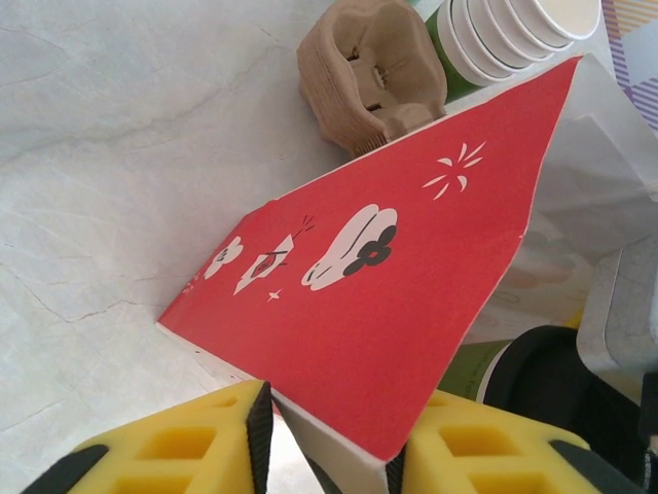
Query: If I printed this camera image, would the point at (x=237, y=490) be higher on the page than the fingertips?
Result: No.
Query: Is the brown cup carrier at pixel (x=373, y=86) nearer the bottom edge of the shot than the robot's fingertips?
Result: No.
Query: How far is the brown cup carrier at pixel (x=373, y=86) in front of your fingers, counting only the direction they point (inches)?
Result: 12 in.
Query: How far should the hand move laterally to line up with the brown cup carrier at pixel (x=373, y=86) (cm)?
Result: Right 4 cm.
